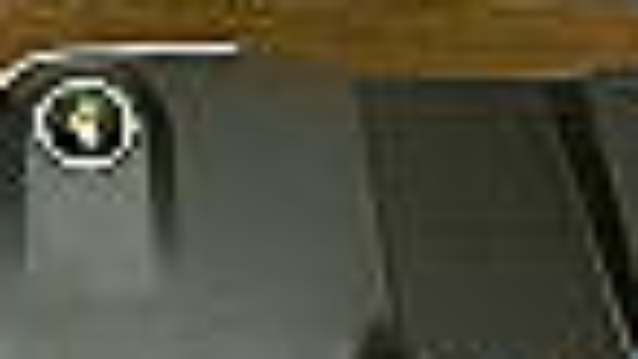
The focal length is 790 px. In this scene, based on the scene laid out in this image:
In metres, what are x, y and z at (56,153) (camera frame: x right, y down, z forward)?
(-0.145, -0.014, 0.458)

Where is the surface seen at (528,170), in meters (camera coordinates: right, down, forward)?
(0.161, -0.007, 0.596)

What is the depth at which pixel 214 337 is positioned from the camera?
17.74 inches

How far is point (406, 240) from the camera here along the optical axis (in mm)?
537

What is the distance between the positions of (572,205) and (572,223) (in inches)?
0.57

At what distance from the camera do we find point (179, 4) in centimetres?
67.1

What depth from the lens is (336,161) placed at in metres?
0.51

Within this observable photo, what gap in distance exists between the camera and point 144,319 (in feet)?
1.47

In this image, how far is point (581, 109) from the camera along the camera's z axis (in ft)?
1.96

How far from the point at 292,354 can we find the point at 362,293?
57mm

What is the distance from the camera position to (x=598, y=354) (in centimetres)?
54.1

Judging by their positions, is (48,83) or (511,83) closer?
(48,83)

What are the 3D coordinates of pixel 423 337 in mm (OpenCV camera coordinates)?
(69, 102, 510)

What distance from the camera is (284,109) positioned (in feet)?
1.68

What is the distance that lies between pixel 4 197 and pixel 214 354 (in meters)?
0.14

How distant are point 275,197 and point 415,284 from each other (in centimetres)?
11.3

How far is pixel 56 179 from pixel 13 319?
0.08 meters

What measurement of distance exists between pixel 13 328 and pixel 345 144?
0.725 ft

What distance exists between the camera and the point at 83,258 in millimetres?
450
